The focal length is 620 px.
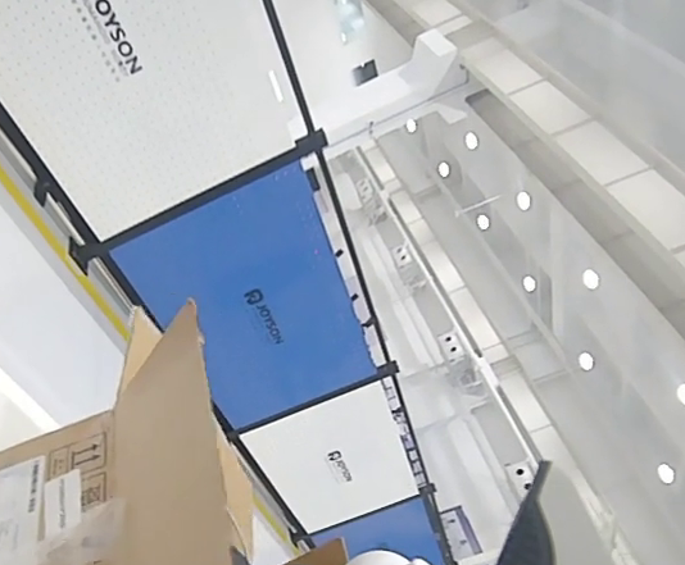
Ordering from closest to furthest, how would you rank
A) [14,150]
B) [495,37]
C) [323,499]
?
[14,150]
[323,499]
[495,37]

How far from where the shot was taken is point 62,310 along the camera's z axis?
2336 millimetres

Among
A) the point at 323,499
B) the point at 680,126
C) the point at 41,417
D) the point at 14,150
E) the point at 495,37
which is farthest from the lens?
the point at 495,37

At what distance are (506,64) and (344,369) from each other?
187.68 inches

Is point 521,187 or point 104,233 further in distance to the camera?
point 521,187

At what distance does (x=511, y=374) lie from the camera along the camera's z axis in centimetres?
759.0

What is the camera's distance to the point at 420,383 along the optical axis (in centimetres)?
718.9

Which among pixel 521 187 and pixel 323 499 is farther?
pixel 521 187

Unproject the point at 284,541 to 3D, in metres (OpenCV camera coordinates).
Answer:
(-0.385, 1.879, 4.260)

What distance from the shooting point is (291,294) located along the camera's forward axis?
126.88 inches

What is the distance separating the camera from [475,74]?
728.6 centimetres

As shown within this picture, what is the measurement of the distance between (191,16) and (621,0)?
15.663ft

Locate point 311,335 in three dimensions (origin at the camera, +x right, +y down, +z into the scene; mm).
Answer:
(-163, 283, 3414)

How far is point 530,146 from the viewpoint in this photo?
287.29 inches

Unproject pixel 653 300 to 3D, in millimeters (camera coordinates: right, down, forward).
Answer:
(2738, 199, 6059)

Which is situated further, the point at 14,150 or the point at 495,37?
the point at 495,37

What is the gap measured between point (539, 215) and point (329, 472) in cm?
446.2

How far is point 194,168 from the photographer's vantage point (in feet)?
8.868

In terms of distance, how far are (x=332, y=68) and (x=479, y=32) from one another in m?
1.620

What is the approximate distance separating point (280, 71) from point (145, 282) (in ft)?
3.561

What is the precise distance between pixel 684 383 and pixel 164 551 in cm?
646.0

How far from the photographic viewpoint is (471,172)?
27.133 feet

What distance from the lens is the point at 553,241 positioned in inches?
287.25
